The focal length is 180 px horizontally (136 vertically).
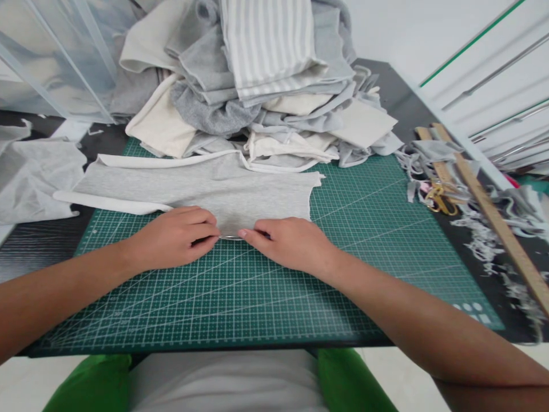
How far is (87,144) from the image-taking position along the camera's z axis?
0.856ft

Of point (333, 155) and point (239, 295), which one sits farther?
point (333, 155)

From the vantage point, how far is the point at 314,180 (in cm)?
33.8

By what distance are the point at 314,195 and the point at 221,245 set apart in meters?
0.21

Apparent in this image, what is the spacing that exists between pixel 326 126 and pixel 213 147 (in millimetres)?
231

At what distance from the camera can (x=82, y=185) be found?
22.4 centimetres

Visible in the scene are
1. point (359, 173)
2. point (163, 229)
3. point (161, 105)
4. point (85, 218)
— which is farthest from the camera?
point (359, 173)

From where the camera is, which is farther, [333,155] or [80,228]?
[333,155]

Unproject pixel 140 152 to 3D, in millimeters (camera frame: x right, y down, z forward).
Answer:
(-253, -136, 288)

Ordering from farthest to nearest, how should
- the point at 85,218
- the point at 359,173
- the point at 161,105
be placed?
the point at 359,173, the point at 161,105, the point at 85,218

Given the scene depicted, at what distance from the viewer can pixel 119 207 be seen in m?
0.21

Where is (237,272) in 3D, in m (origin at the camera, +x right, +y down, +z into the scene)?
(-0.052, 0.124, 0.243)

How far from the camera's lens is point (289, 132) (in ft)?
1.15

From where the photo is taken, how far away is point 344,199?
14.89 inches

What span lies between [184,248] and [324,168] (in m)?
0.35

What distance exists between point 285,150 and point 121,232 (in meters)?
0.34

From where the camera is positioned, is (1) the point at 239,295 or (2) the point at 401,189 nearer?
(1) the point at 239,295

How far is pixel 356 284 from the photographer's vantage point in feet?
0.69

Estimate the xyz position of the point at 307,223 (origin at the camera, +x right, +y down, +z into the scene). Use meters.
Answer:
(0.041, 0.031, 0.247)

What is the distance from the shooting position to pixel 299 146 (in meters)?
0.35

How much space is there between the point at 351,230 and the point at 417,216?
0.529 ft

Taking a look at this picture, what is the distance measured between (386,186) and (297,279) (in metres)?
0.33

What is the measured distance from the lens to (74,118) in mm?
274
